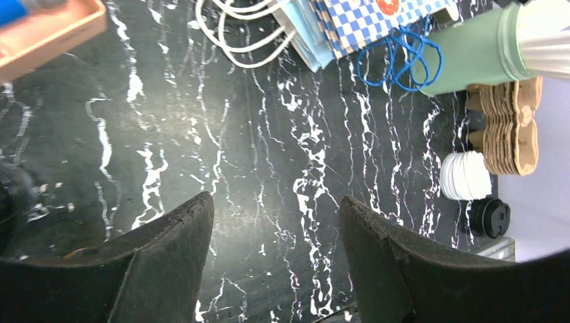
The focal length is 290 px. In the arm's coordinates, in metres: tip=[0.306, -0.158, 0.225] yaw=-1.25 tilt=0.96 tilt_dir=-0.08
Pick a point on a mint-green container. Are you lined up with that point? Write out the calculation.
Mint-green container: at (478, 43)
Where the gripper would land, going straight down: (188, 175)
Error right in the picture: about 0.372 m
Error up in the picture: about 0.182 m
Picture right, in the arm's axes = (cos(yaw), sin(yaw)) = (cos(-1.25), sin(-1.25)) = (0.315, -0.949)
Picture up, in the arm's axes = (-sin(yaw), cos(yaw)) = (0.949, 0.315)
Move = error right * picture right + error up * picture up = 0.372 * (0.315, -0.949) + 0.182 * (0.949, 0.315) = (0.290, -0.296) m
Goal = tip + move = (0.306, -0.158) + (0.290, -0.296) = (0.596, -0.454) m
Distance to move = sqrt(0.290^2 + (-0.296)^2) = 0.414 m
Lined up (within 0.02 m)? 0.414 >= 0.02, so no
